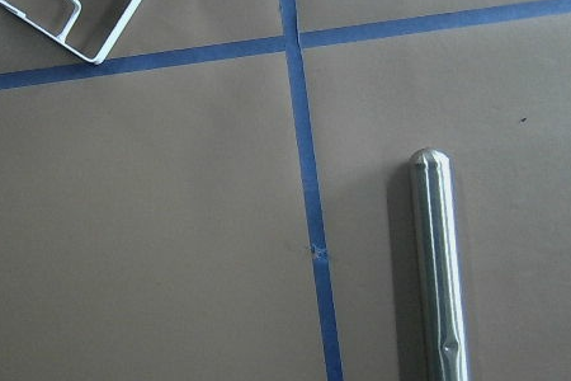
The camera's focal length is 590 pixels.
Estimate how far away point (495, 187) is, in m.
0.368
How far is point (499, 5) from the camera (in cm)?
36.5
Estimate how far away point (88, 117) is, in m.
0.372
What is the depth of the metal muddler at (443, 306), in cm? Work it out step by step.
Actual span ≈ 2.3 cm
Endpoints: (422, 308), (461, 305)
Span in pixels = √((461 − 422)² + (308 − 305)²) = 39 px
Depth = focal length × actual span ÷ span in pixels = 590 × 2.3 ÷ 39 = 34.8 cm
